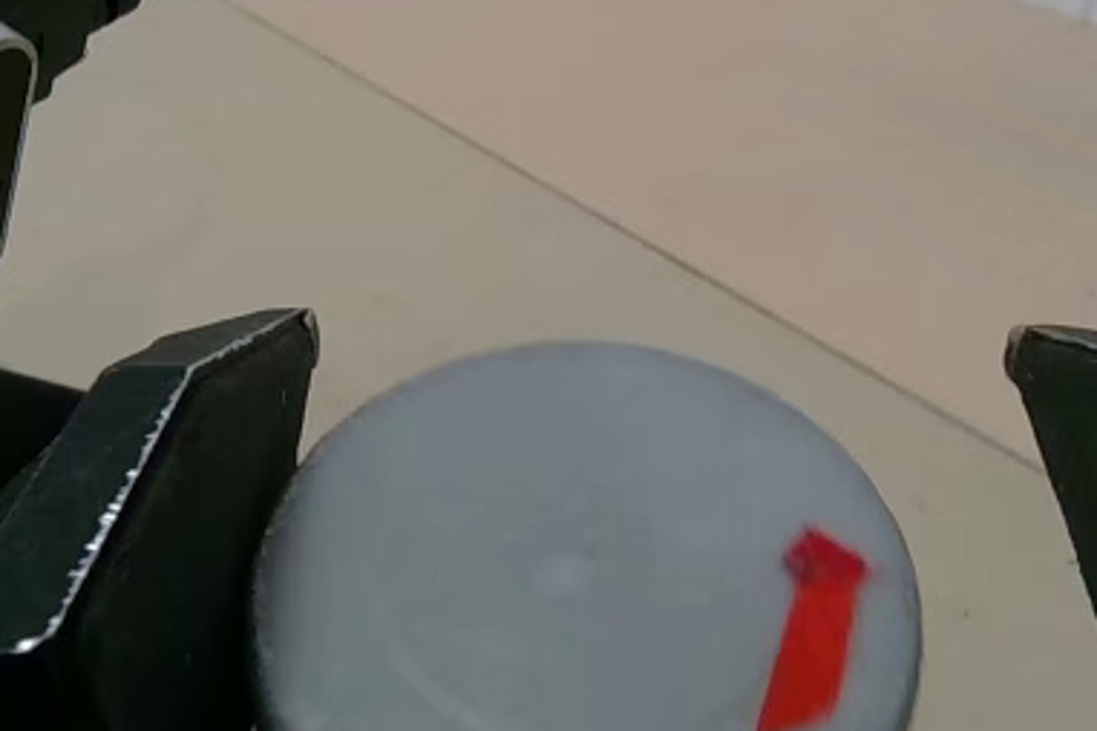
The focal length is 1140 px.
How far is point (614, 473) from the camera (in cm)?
8.1
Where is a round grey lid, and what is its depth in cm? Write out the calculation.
Location: (528, 597)
Edges: (281, 512), (912, 692)
Size in the image = √((912 − 281)² + (692 − 512)²) = 656 px
Real size ≈ 4.5 cm
Distance from the camera = focal length × real size / size in the image = 1140 × 4.5 / 656 = 7.8 cm
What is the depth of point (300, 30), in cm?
48.2
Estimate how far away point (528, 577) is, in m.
0.074
